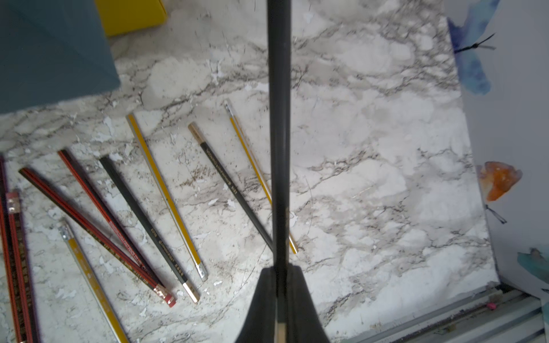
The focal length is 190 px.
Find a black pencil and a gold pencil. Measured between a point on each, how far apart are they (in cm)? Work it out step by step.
Black pencil: at (105, 162), depth ≈ 20.2 cm
Gold pencil: at (170, 204), depth ≈ 21.0 cm
Difference in the image plane ≈ 7.7 cm
Depth difference = 21.0 - 20.2 = 0.8 cm
Distance = √(difference in the image plane² + depth difference²) = √(7.7² + 0.8²) = 7.7 cm
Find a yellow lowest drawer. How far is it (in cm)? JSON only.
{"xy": [126, 16], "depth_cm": 19.2}
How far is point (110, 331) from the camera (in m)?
0.201
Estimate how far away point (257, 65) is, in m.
0.236
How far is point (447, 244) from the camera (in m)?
0.269
